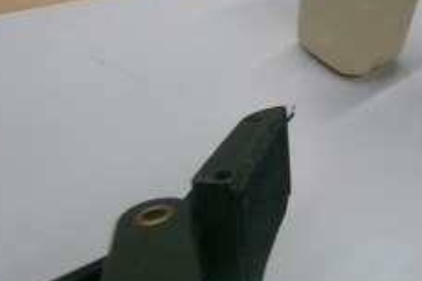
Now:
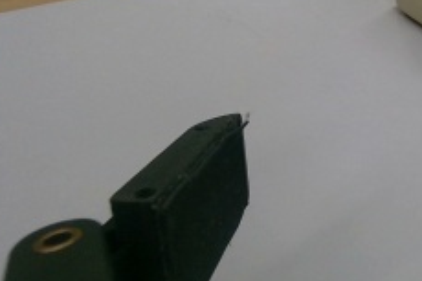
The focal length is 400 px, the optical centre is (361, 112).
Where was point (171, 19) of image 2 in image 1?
[30, 61]
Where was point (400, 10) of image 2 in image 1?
[303, 46]
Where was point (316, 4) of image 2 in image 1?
[211, 40]
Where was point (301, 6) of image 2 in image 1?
[194, 43]
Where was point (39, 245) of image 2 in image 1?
on the gripper
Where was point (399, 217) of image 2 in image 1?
out of view
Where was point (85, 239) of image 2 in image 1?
on the gripper
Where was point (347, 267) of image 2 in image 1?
out of view
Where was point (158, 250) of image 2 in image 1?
on the gripper
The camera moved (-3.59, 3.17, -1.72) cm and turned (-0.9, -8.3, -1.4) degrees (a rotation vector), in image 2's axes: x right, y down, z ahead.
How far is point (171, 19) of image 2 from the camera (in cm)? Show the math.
Same point in image 1: (30, 61)
Lens distortion: too large to triangulate
Depth by eye ≈ 34.0 cm
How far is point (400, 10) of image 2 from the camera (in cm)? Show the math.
Same point in image 1: (303, 46)
Lens distortion: small
With the camera's turn undone = (303, 46) rotated by (0.9, 8.3, 1.4) degrees = (363, 40)
Parallax in x = 363 - 400 = -37 px
Pixels from centre = 363 - 361 = 2 px
Depth = (focal length * move right - pixels from centre * move ahead) / parallax = (400 * (-3.59) - 2 * (-1.72)) / (-37) = (-1436 - (-3.44)) / (-37) = -1432.56 / (-37) = 38.7 cm
